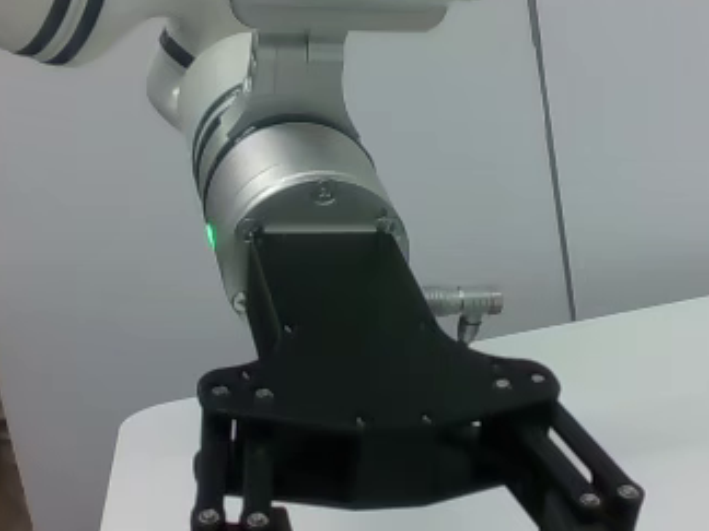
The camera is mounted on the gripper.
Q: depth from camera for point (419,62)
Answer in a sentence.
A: It's 0.853 meters away.
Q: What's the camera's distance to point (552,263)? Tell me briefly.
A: 0.887 meters from the camera.
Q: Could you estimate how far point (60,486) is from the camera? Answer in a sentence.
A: It's roughly 0.917 meters from the lens.
